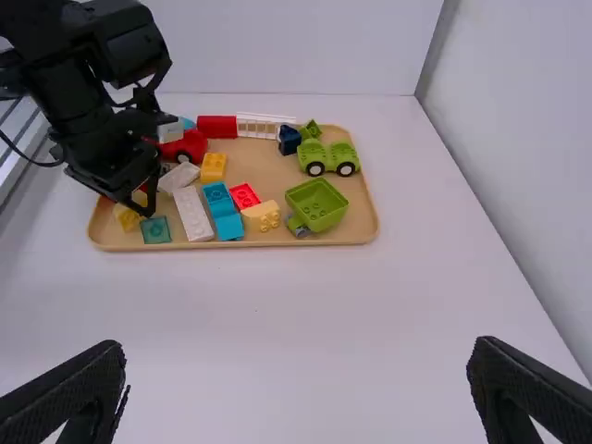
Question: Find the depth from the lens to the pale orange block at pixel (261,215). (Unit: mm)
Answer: 458

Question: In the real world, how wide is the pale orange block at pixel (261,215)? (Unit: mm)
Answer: 47

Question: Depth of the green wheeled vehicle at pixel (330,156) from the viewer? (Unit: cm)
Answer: 56.7

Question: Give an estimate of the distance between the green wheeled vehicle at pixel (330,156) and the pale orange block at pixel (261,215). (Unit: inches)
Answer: 6.9

